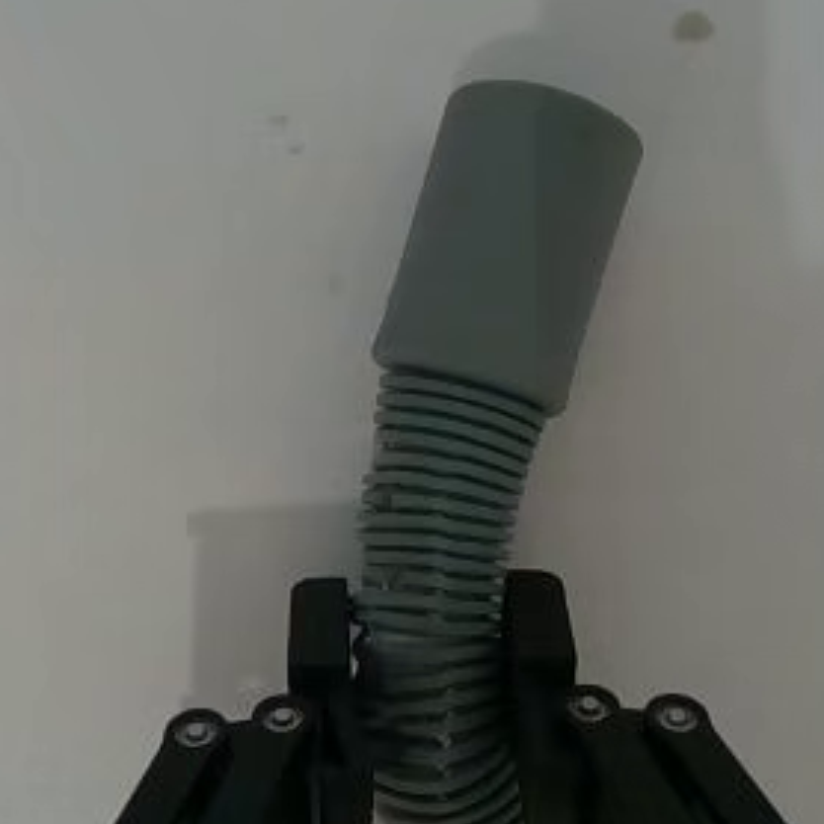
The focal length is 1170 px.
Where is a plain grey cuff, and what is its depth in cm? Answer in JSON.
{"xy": [511, 229], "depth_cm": 14.4}
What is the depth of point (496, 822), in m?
0.162
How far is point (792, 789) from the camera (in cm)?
16.3
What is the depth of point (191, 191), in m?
0.159
